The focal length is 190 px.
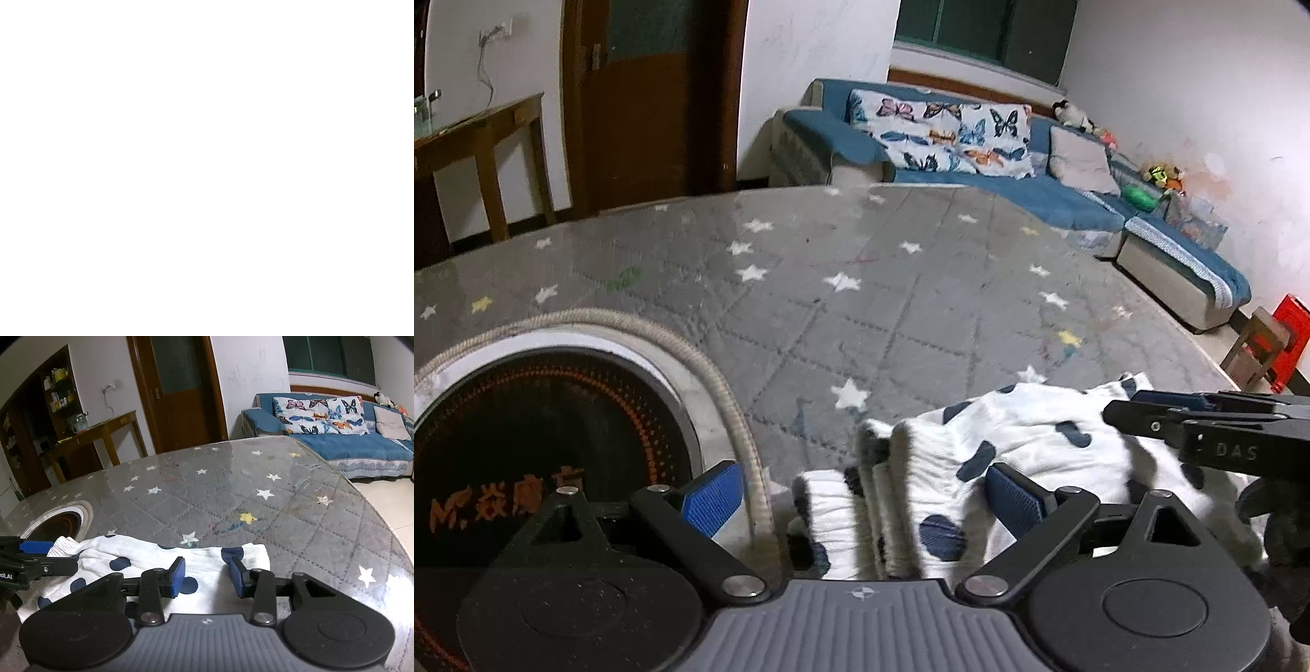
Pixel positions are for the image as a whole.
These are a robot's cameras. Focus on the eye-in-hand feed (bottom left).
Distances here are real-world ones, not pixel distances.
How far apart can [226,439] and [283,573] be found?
2.124 meters

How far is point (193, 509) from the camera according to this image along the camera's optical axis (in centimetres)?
28.4

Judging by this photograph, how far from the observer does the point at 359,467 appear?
48.22 inches

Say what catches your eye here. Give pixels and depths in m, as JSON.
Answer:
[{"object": "blue sofa", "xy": [349, 439], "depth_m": 1.346}, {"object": "garment", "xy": [144, 558], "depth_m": 0.154}]

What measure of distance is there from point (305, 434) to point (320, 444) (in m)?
0.228

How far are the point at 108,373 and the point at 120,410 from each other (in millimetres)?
519

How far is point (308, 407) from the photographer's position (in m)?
1.573

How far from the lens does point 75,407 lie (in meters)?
1.845

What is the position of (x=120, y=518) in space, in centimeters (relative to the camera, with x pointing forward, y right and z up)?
(30.2, -14.6, -0.2)

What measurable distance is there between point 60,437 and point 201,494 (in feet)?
9.935

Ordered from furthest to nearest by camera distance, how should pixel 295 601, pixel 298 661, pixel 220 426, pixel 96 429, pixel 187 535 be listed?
pixel 220 426, pixel 96 429, pixel 187 535, pixel 295 601, pixel 298 661

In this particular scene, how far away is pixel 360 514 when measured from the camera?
21.0cm

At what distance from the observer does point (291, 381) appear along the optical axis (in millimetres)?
1907

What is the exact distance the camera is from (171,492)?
1.103ft

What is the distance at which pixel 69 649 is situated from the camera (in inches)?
1.30

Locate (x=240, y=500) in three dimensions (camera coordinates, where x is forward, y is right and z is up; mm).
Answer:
(281, 49, 24)

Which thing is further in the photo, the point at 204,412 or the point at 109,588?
the point at 204,412

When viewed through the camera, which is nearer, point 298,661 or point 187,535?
point 298,661
